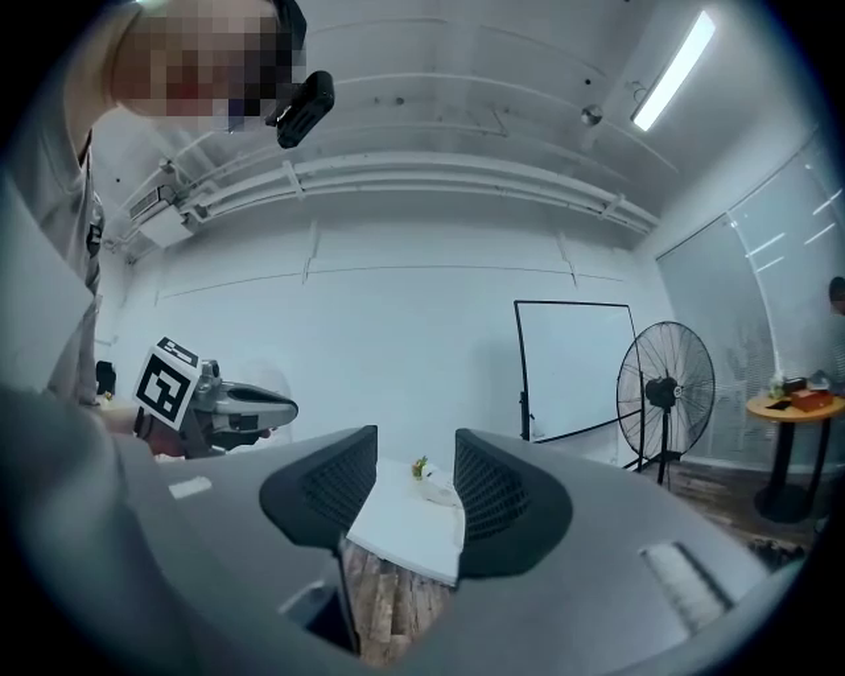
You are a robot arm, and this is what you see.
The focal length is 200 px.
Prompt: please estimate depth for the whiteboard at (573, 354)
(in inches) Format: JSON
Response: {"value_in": 44.1}

